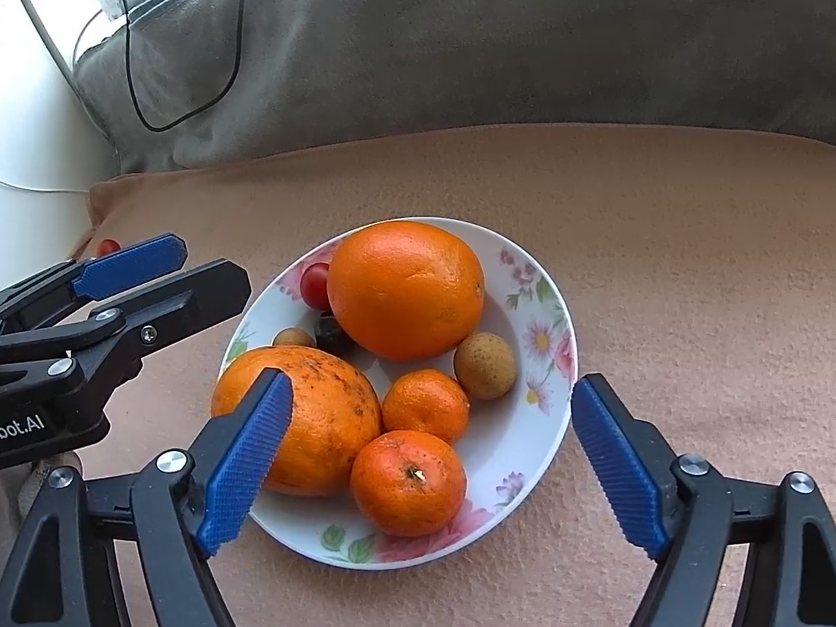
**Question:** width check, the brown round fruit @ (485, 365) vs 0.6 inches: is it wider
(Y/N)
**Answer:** Y.

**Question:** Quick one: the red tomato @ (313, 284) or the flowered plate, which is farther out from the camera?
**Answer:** red tomato

